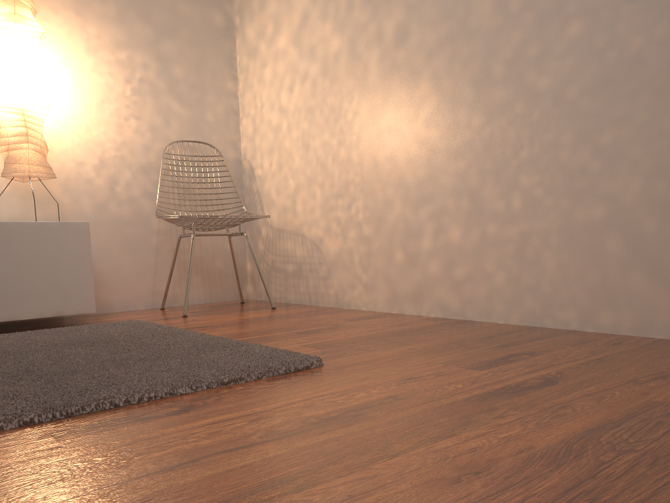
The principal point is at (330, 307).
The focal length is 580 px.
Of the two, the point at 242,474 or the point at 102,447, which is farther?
the point at 102,447

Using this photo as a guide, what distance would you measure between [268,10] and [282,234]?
3.87 feet

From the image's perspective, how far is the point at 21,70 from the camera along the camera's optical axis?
239 centimetres

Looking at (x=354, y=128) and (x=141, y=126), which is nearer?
(x=354, y=128)

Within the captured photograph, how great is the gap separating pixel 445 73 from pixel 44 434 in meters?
1.90

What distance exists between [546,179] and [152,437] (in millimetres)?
1553

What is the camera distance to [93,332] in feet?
6.87

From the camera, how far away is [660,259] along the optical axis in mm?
1681

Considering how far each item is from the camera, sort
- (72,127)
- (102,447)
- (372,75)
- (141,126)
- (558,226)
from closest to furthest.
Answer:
(102,447) → (558,226) → (372,75) → (72,127) → (141,126)

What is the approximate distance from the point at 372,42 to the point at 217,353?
64.4 inches

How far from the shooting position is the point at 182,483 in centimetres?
76

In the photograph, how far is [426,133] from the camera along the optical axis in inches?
91.1

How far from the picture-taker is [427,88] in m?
2.29

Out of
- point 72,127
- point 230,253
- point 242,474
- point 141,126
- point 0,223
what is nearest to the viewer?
point 242,474

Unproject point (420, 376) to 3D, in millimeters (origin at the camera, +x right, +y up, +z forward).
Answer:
(204, -158, 1317)

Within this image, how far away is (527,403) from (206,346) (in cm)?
98

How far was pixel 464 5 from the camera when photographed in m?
2.12

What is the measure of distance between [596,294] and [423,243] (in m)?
0.75

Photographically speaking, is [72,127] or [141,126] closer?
[72,127]

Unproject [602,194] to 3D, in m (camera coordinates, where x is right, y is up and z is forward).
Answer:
(0.85, 0.35, 1.79)

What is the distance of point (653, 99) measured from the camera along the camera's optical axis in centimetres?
166

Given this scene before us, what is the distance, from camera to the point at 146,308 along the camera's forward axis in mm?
3102

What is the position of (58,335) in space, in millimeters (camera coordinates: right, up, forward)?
(-970, -97, 2058)
